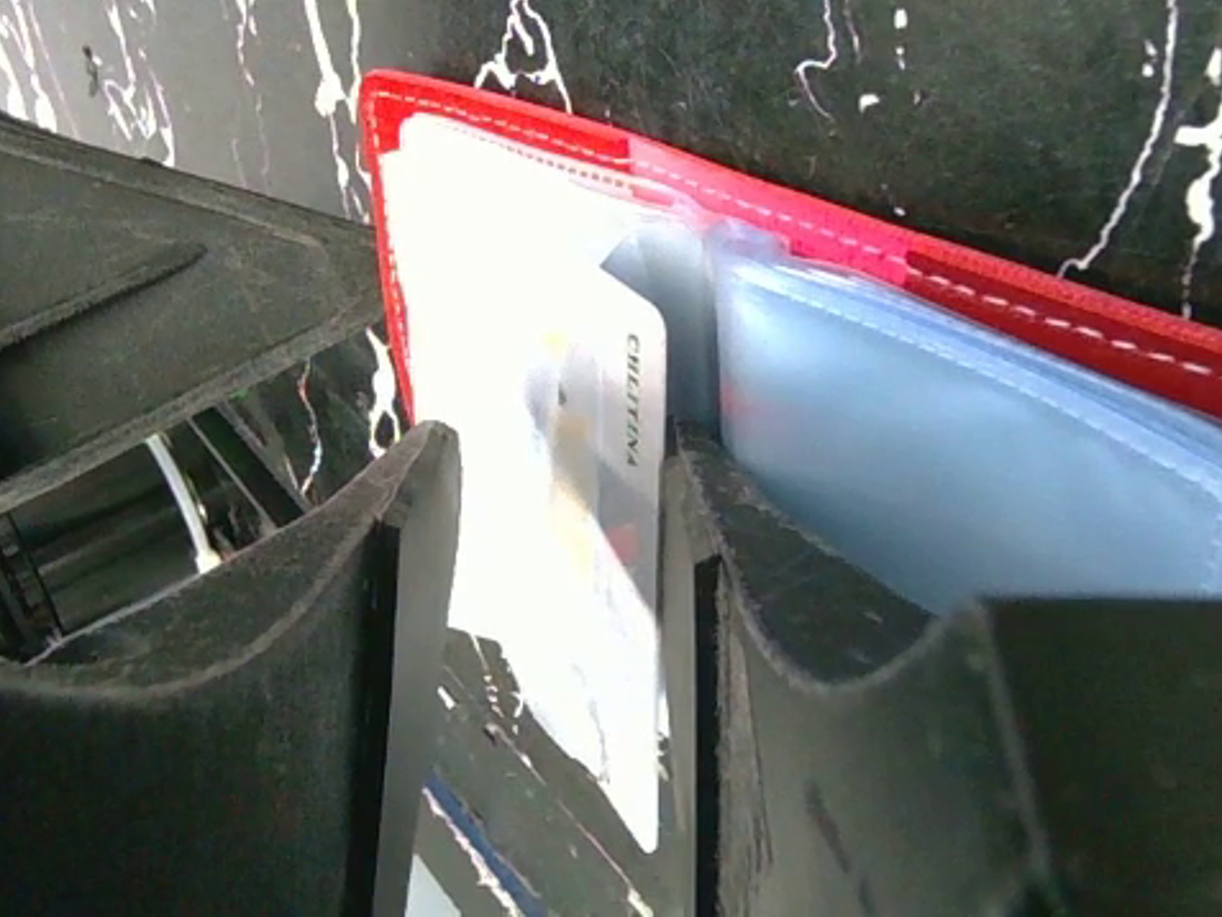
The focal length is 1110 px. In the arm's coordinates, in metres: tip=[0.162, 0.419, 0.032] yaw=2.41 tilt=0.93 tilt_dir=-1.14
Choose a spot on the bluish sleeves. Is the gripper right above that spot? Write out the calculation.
Bluish sleeves: at (1010, 470)
Going straight down, the gripper lands at: (568, 437)
Error right in the picture ≈ 0.059 m
Error up in the picture ≈ 0.029 m, after correcting for the viewing angle (in raw pixels, the point is below the landing spot)
Picture right, in the arm's axes = (cos(yaw), sin(yaw)) = (cos(2.41), sin(2.41)) = (-0.744, 0.668)
Picture up, in the arm's axes = (-sin(yaw), cos(yaw)) = (-0.668, -0.744)
Move = error right × picture right + error up × picture up = 0.059 × (-0.744, 0.668) + 0.029 × (-0.668, -0.744) = (-0.063, 0.018) m
Target = tip + move = (0.162, 0.419) + (-0.063, 0.018) = (0.099, 0.437) m
Length of the move = √((-0.063)² + 0.018²) = 0.066 m
Lined up (within 0.02 m)? 0.066 ≥ 0.02, so no
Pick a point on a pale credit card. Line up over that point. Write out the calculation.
Pale credit card: at (621, 485)
Going straight down, the gripper lands at: (568, 437)
Error right in the picture ≈ 0.011 m
Error up in the picture ≈ -0.001 m
Picture right, in the arm's axes = (cos(yaw), sin(yaw)) = (cos(2.41), sin(2.41)) = (-0.744, 0.668)
Picture up, in the arm's axes = (-sin(yaw), cos(yaw)) = (-0.668, -0.744)
Move = error right × picture right + error up × picture up = 0.011 × (-0.744, 0.668) + (-0.001) × (-0.668, -0.744) = (-0.008, 0.008) m
Target = tip + move = (0.162, 0.419) + (-0.008, 0.008) = (0.154, 0.427) m
Length of the move = √((-0.008)² + 0.008²) = 0.011 m
Lined up to begin with (within 0.02 m)? 0.011 < 0.02, so yes
